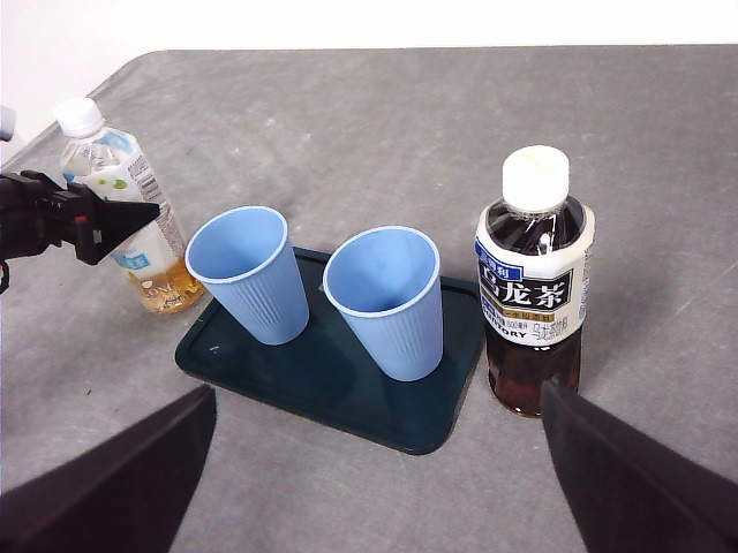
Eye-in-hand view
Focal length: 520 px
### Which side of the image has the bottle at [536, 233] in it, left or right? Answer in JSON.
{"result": "right"}

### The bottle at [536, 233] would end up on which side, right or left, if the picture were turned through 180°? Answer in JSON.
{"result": "left"}

